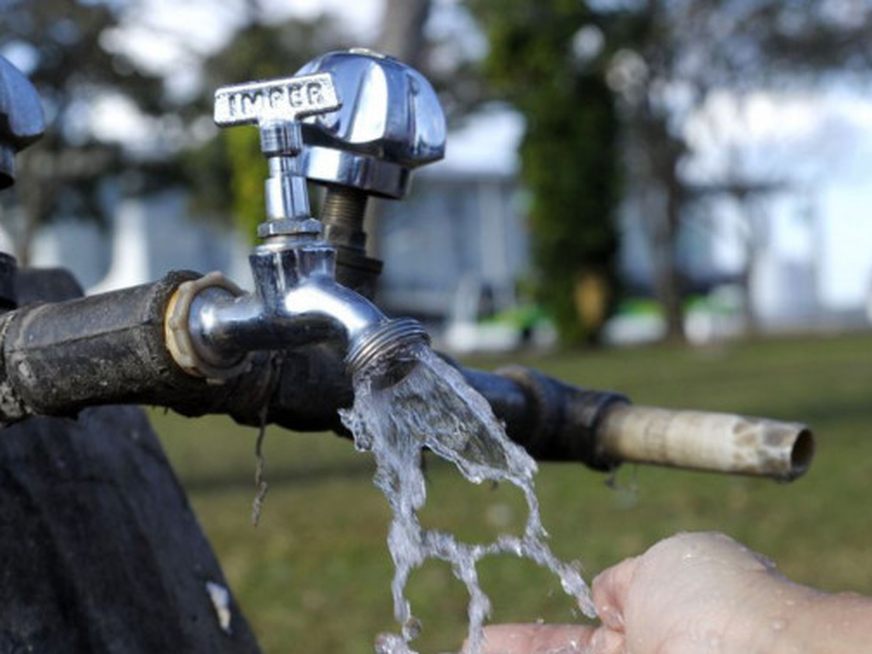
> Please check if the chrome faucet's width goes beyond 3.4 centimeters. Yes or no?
yes
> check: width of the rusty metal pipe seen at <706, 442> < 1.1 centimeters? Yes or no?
no
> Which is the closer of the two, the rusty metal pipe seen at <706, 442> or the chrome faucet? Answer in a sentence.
Pretty sure it's the chrome faucet.
